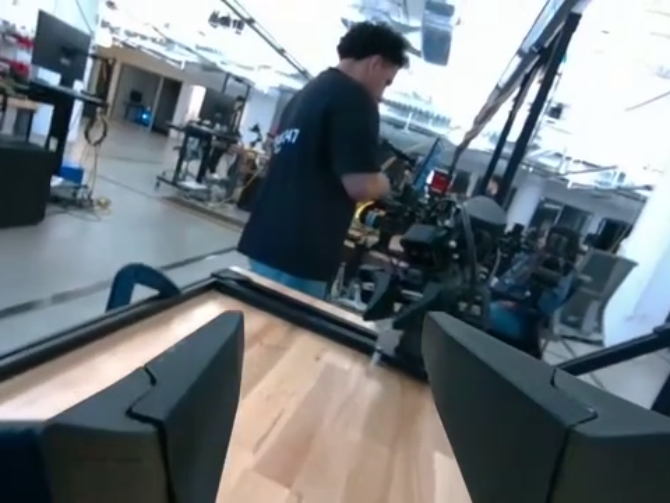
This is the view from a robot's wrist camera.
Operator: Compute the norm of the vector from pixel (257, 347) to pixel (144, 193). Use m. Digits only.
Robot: 5.07
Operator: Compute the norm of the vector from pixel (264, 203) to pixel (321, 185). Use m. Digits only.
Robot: 0.18
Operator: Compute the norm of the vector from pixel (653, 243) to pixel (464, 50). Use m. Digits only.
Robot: 2.45
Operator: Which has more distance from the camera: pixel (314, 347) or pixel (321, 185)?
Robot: pixel (321, 185)
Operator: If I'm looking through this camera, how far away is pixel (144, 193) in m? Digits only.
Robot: 5.17
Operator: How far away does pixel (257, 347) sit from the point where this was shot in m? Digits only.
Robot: 0.65
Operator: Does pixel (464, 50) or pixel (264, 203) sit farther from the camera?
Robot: pixel (464, 50)
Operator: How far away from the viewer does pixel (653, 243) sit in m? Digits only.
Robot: 4.12
